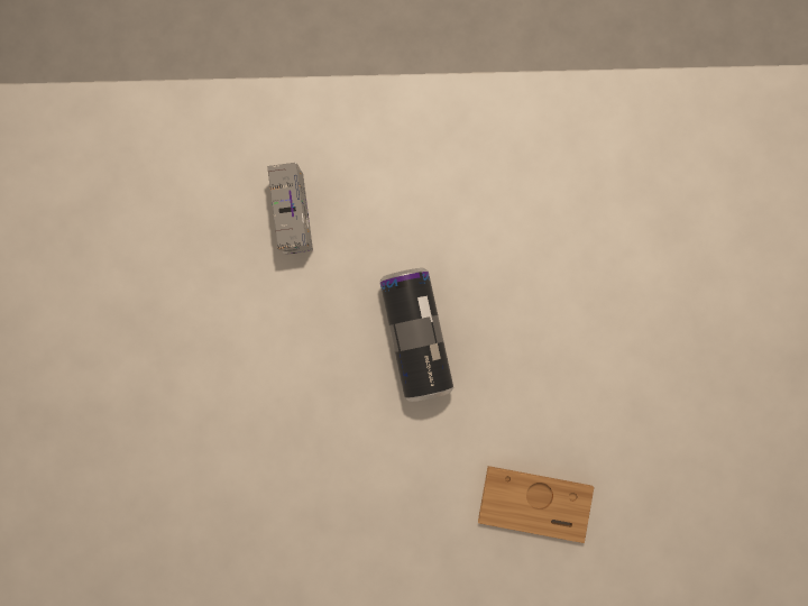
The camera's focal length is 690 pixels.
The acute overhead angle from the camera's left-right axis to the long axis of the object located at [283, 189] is 82 deg.
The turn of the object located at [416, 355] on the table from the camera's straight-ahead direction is 11 deg.
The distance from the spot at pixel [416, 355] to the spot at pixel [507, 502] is 19.2 cm.
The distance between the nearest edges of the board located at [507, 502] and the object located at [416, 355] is 9.3 cm.
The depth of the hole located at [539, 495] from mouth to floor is 0.6 cm.
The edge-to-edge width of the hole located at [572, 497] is 0.9 cm.
